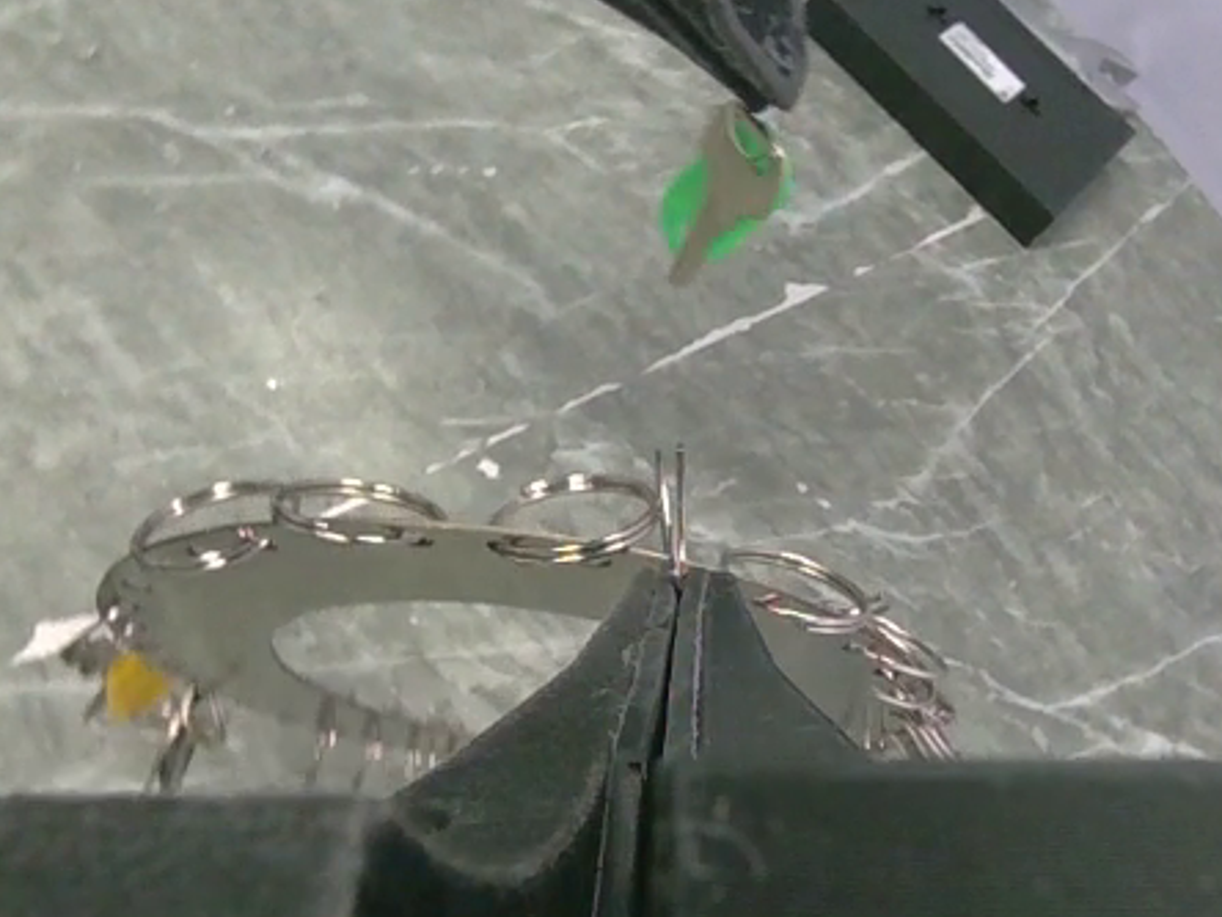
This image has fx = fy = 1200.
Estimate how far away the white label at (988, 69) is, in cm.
59.4
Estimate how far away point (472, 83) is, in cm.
48.4
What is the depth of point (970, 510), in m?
0.49
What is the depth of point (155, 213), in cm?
40.5
